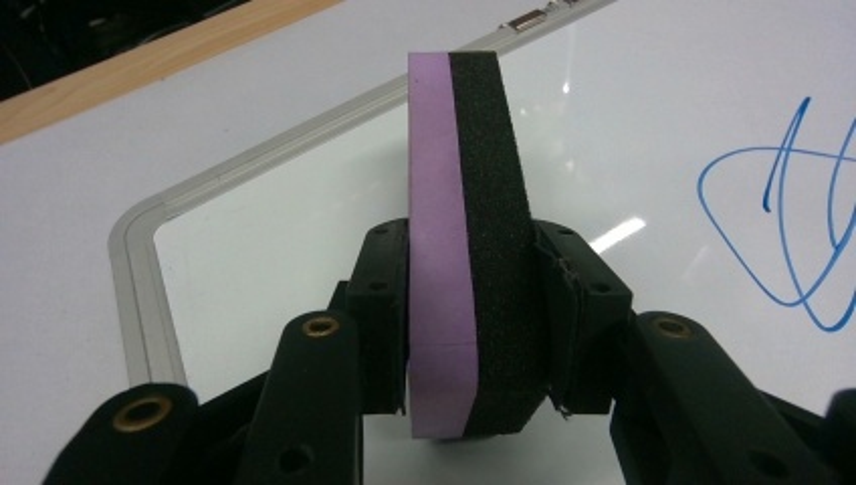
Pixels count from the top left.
Hey, how wide's the purple eraser? Use a full sentence.
The purple eraser is approximately 1.1 centimetres in width.

width of the purple-and-black foam eraser block? Use a full sentence.
The purple-and-black foam eraser block is approximately 2.5 centimetres in width.

How long does the purple eraser measure from end to end? Use a full sentence.
At its longest, the purple eraser measures roughly 10.5 centimetres.

